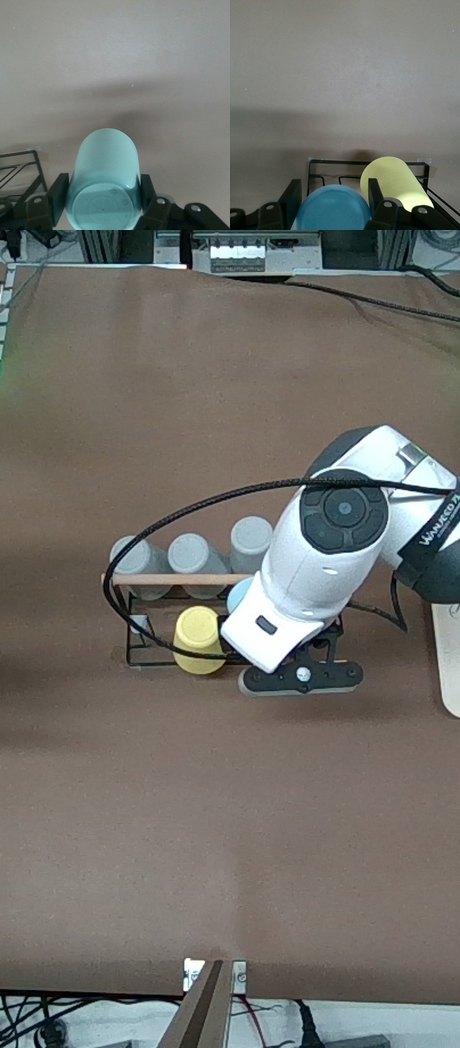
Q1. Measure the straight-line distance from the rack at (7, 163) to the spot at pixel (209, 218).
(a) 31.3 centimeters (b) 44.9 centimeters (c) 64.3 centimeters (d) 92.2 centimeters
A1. (b) 44.9 centimeters

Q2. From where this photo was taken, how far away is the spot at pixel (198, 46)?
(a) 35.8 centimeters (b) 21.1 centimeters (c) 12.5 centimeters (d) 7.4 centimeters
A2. (a) 35.8 centimeters

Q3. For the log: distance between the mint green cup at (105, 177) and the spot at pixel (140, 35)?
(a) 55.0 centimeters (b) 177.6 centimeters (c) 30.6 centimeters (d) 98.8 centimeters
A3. (c) 30.6 centimeters

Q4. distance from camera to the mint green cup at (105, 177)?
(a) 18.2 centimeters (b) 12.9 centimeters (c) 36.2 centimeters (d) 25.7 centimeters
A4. (b) 12.9 centimeters

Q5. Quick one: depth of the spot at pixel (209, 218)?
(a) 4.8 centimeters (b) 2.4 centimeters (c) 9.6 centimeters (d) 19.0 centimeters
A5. (c) 9.6 centimeters

